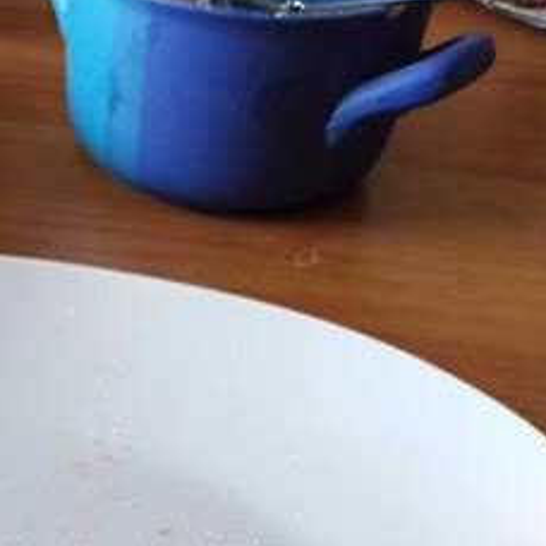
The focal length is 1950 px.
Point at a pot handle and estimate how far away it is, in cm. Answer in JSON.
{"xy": [413, 82], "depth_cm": 53.1}
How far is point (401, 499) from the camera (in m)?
0.462
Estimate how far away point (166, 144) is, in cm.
57.6
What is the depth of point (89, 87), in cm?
58.8
